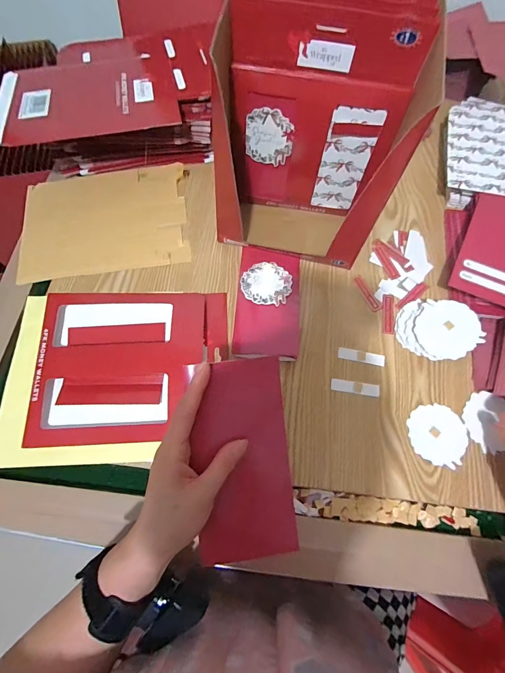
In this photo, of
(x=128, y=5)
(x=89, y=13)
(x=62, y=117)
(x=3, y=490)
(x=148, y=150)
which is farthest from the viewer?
(x=89, y=13)

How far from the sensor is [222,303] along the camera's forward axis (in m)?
0.452

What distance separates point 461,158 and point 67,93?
0.565 metres

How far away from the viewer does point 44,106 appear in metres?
0.443

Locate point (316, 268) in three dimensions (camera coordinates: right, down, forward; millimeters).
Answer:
(92, -96, 475)

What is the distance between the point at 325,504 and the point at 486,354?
0.279 m

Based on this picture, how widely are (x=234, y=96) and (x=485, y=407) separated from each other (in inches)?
18.25

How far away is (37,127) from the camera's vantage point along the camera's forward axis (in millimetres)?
419

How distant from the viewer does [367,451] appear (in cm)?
38.4

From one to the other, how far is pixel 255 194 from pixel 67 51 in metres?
0.361

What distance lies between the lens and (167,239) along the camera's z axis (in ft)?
1.579

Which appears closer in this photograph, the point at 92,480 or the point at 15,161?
the point at 92,480

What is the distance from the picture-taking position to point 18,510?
0.384 meters

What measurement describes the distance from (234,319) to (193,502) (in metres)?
0.238

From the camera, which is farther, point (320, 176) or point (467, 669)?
point (467, 669)

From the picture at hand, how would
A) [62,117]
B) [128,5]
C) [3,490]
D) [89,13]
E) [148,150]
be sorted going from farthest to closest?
[89,13]
[128,5]
[148,150]
[62,117]
[3,490]

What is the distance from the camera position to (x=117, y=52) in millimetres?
523

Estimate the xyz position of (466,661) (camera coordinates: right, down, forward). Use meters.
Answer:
(0.384, 0.583, 0.598)

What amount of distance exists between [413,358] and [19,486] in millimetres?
498

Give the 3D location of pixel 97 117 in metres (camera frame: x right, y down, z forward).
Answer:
(-0.203, -0.286, 0.435)

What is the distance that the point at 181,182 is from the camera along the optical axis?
0.518m

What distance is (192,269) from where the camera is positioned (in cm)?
46.9

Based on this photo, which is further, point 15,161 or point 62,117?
point 15,161
